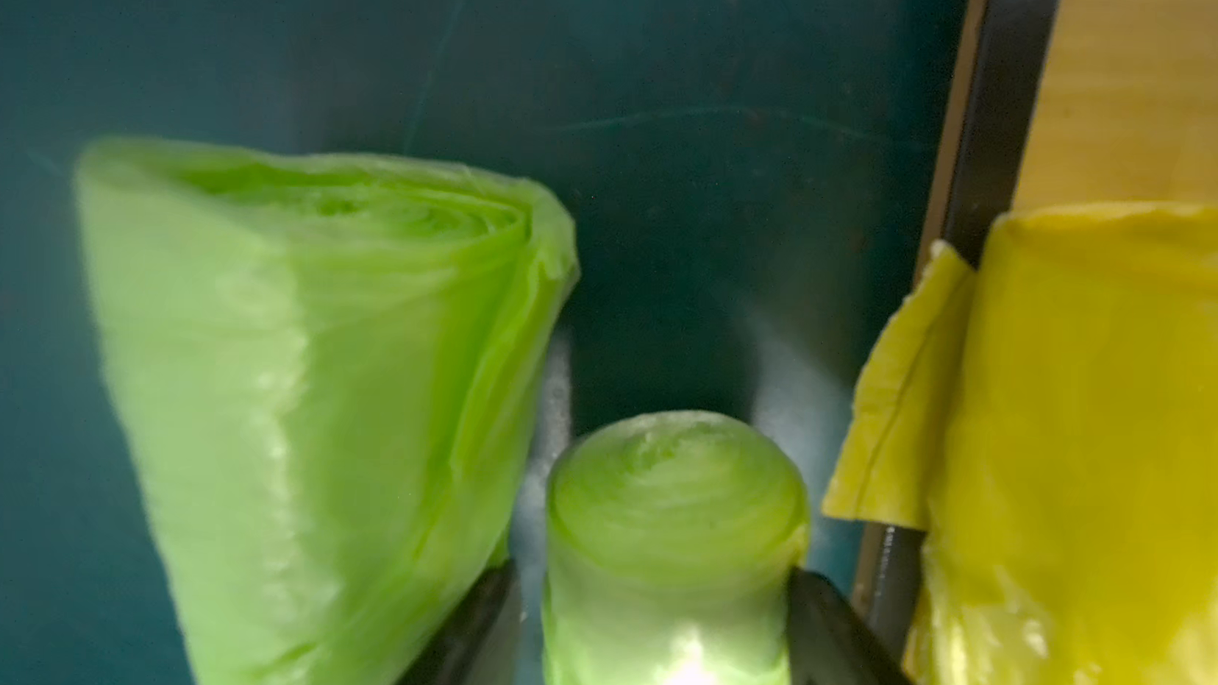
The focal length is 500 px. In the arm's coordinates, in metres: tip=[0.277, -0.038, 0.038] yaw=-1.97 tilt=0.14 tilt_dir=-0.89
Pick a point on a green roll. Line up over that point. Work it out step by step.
Green roll: at (677, 507)
Where the gripper would land: (655, 600)
Gap right in the image ≈ 0.003 m
Gap up in the image ≈ 0.021 m
Image right, in the arm's axes = (cos(yaw), sin(yaw)) = (cos(-1.97), sin(-1.97)) = (-0.389, -0.921)
Image up, in the arm's axes = (-sin(yaw), cos(yaw)) = (0.921, -0.389)
Move = gap right × image right + gap up × image up = 0.003 × (-0.389, -0.921) + 0.021 × (0.921, -0.389) = (0.018, -0.011) m
Goal = tip + move = (0.277, -0.038) + (0.018, -0.011) = (0.295, -0.049) m
Distance to move = √(0.018² + (-0.011)²) = 0.021 m
Lined up to begin with (within 0.02 m)? 0.021 ≥ 0.02, so no
